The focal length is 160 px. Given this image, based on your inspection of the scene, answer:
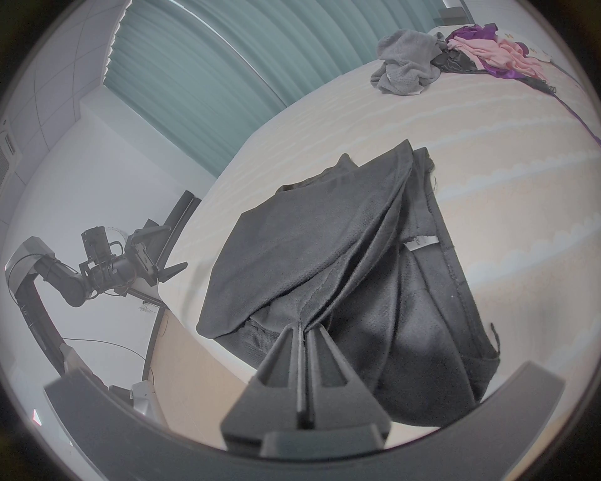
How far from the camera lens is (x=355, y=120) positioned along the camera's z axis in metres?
0.267

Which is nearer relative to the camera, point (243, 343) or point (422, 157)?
point (422, 157)

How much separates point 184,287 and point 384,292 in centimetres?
45.9

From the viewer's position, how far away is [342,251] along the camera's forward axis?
116 millimetres

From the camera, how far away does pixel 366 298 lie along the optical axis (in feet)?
0.344

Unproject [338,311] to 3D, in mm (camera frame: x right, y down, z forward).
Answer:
(27, 50, 108)

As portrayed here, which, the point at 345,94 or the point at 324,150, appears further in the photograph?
the point at 345,94

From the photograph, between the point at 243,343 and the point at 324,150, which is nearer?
the point at 243,343

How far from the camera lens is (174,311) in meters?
0.353

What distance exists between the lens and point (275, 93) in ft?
3.861

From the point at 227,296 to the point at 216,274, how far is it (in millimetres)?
65

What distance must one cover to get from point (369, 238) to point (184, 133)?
2.607 m

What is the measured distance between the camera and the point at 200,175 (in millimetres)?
2104

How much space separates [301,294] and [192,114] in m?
2.368

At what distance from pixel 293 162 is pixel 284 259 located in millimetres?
245

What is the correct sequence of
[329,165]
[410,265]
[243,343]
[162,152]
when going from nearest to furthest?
[410,265] → [243,343] → [329,165] → [162,152]

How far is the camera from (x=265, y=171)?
406 millimetres

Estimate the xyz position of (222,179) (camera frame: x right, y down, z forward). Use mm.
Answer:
(-423, -336, 802)

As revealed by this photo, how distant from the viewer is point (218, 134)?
1.639 m

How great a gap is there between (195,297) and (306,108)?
0.806 meters

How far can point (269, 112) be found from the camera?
4.475ft

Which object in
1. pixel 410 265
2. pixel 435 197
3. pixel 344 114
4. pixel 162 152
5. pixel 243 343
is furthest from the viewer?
pixel 162 152

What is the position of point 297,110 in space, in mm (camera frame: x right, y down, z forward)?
(-16, -682, 708)
